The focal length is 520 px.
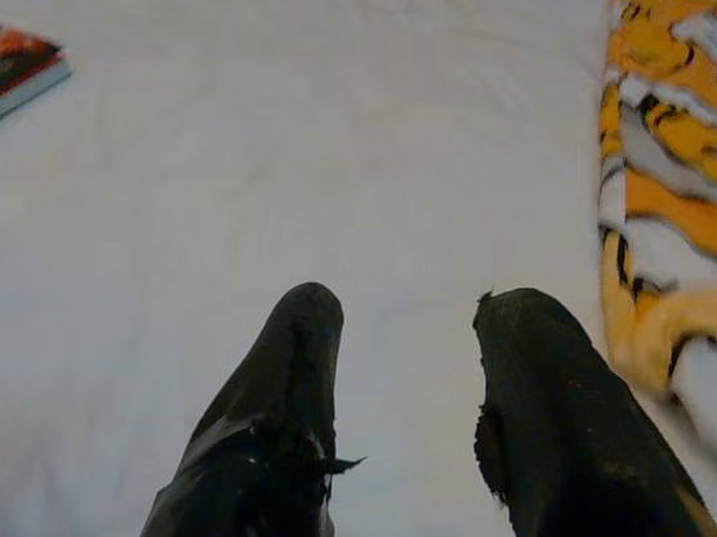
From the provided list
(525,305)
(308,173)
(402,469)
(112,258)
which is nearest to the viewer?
(525,305)

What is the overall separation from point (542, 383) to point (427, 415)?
193mm

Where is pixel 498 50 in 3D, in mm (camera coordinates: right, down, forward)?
(144, -224, 529)

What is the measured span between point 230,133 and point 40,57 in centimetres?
14.8

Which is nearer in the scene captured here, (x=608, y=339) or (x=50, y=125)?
(x=608, y=339)

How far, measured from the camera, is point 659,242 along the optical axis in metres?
0.346

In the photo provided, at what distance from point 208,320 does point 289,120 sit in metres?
0.191

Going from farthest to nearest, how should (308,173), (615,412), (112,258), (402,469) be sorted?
(308,173) > (112,258) > (402,469) > (615,412)

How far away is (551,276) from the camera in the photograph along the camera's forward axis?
323 mm

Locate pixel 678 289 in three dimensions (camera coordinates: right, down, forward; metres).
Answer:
(0.193, 0.012, 0.307)

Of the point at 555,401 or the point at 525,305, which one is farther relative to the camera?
the point at 525,305

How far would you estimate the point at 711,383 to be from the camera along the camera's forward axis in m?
0.250

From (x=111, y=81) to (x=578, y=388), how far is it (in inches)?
17.08

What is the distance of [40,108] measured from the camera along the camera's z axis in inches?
14.61

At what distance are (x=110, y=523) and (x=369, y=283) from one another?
171 millimetres

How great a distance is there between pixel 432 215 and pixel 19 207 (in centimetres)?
25.3

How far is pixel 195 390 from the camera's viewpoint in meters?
0.254

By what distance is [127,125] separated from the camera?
0.372 metres

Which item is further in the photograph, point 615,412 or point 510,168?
point 510,168

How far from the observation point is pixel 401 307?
0.972 ft

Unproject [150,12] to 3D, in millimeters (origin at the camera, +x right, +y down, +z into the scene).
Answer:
(-195, -241, 489)

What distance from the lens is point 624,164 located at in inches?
15.86

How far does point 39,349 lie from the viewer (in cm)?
26.0
